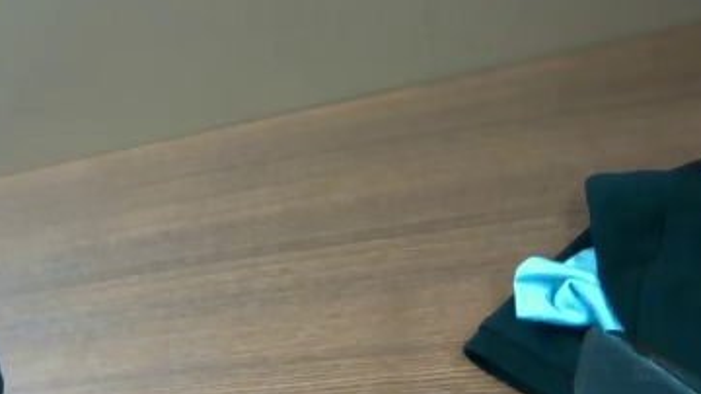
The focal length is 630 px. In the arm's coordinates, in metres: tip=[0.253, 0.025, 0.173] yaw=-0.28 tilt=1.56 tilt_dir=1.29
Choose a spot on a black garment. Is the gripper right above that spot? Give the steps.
Black garment: at (524, 352)
Going straight down, the gripper lands: below the image
Gap right in the image ≈ 0.063 m
Gap up in the image ≈ 0.150 m
Image right, in the arm's axes = (cos(yaw), sin(yaw)) = (cos(-0.28), sin(-0.28)) = (0.961, -0.276)
Image up, in the arm's axes = (-sin(yaw), cos(yaw)) = (0.276, 0.961)
Move = gap right × image right + gap up × image up = 0.063 × (0.961, -0.276) + 0.150 × (0.276, 0.961) = (0.102, 0.127) m
Goal = tip + move = (0.253, 0.025) + (0.102, 0.127) = (0.355, 0.152) m
Length of the move = √(0.102² + 0.127²) = 0.163 m
Lined up (within 0.02 m)? 0.163 ≥ 0.02, so no
